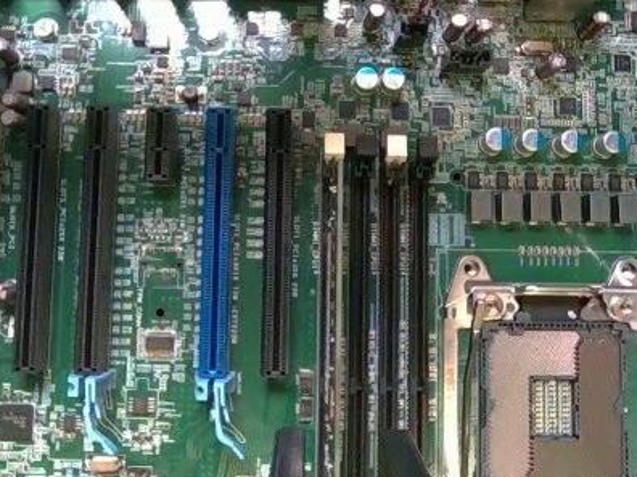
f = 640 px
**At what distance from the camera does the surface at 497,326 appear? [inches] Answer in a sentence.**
The surface at 497,326 appears at a camera distance of 8.8 in.

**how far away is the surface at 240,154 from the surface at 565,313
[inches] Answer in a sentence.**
The surface at 240,154 lies at a distance from the surface at 565,313 of about 5.0 in.

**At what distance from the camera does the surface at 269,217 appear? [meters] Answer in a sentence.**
The surface at 269,217 is at a depth of 0.219 m.

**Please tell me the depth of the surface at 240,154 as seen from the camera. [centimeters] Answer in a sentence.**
Measured from the camera, the surface at 240,154 is 22.2 cm away.

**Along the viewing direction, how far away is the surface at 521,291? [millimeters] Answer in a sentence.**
The estimated depth of the surface at 521,291 from the camera is 223 mm.

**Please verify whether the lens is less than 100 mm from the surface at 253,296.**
No

